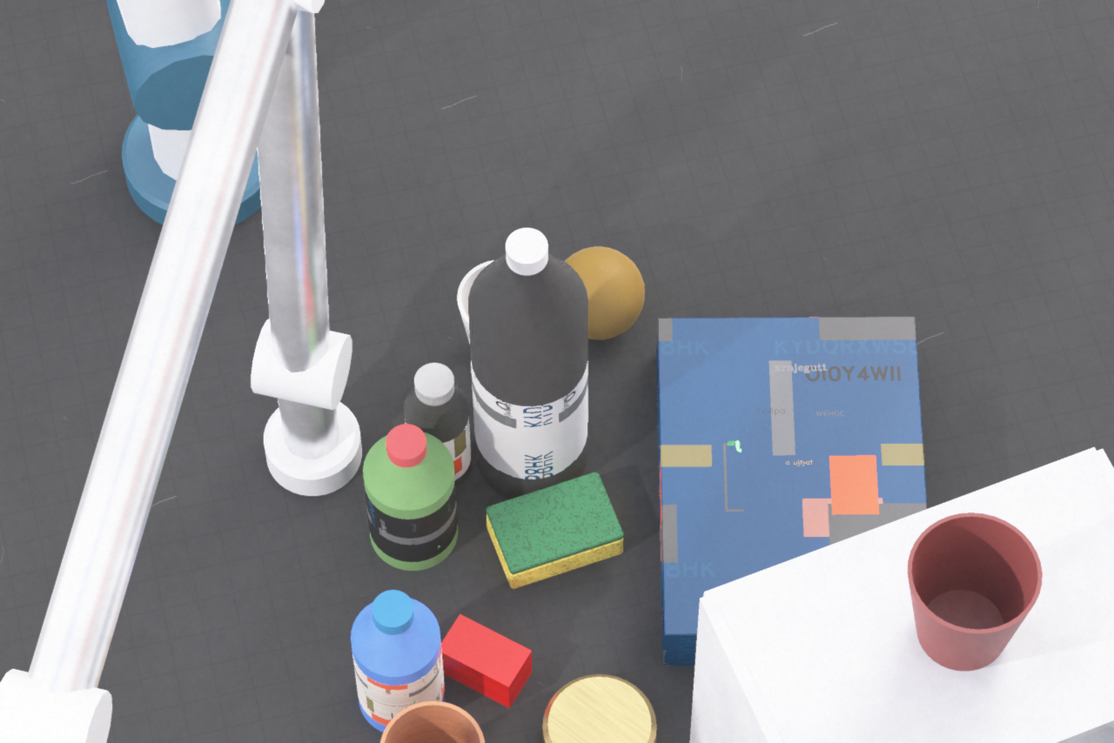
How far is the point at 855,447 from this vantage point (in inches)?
106.05

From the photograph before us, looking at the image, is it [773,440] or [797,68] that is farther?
[797,68]

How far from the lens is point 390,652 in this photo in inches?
99.85

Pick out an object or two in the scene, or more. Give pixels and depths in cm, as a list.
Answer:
- ball [609, 290]: 275.0 cm
- bottle [396, 657]: 253.8 cm

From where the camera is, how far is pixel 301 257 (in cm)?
249.1

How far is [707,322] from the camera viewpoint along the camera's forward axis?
2.750 m

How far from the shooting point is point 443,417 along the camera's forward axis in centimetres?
264.9

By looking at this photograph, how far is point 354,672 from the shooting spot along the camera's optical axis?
2.663 m

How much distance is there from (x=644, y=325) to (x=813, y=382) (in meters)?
0.165

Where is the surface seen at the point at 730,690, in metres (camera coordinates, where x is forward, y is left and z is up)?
(2.368, -0.118, -0.216)

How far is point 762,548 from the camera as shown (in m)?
2.651

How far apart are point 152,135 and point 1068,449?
773 mm

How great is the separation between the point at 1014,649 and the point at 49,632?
0.646 meters

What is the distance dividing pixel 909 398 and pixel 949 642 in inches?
18.08

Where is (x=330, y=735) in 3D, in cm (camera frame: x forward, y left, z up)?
(263.8, 17.1, -27.5)

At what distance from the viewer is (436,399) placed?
263.0 centimetres

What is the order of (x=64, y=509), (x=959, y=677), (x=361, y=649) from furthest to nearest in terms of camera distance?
(x=64, y=509)
(x=361, y=649)
(x=959, y=677)

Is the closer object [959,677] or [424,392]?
[959,677]
